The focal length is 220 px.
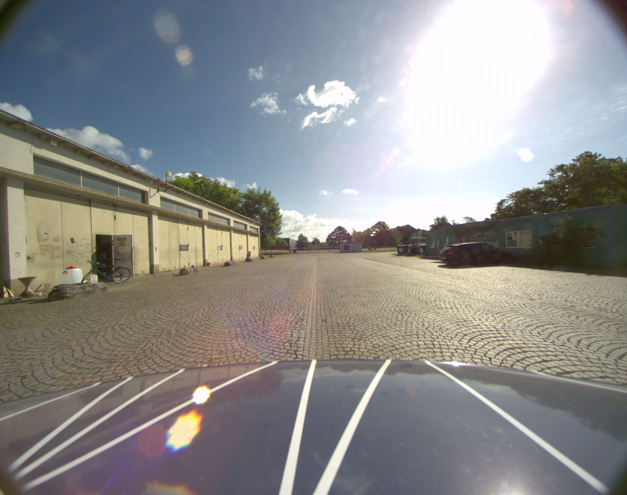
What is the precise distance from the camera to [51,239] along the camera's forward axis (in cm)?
809

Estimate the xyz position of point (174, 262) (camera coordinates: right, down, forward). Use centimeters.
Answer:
(-952, 86, 1493)

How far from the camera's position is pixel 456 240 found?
20.8 meters

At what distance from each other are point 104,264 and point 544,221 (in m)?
24.6

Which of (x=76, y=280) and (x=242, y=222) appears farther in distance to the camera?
(x=242, y=222)

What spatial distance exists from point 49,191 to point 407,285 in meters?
13.7

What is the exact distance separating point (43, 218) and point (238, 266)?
1219 centimetres

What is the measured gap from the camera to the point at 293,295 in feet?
24.8

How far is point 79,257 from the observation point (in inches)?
354

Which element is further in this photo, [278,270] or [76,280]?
[278,270]

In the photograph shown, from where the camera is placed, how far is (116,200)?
10.3 m

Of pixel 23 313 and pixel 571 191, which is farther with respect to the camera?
pixel 571 191

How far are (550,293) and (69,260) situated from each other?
16993mm

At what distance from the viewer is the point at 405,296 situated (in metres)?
6.80

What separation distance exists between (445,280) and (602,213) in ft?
27.7

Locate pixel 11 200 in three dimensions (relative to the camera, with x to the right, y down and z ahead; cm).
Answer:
(-955, -155, 693)

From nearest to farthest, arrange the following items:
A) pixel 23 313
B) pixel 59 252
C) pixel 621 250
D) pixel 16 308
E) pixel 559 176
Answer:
1. pixel 23 313
2. pixel 16 308
3. pixel 59 252
4. pixel 621 250
5. pixel 559 176

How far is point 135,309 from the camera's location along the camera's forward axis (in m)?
6.00

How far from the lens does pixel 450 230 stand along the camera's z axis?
2166 cm

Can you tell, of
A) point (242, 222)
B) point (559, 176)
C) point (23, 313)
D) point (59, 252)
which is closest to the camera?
point (23, 313)

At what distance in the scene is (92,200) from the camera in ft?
31.0

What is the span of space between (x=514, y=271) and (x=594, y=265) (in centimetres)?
360

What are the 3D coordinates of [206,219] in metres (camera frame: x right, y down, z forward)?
(-9.40, -2.64, 19.12)
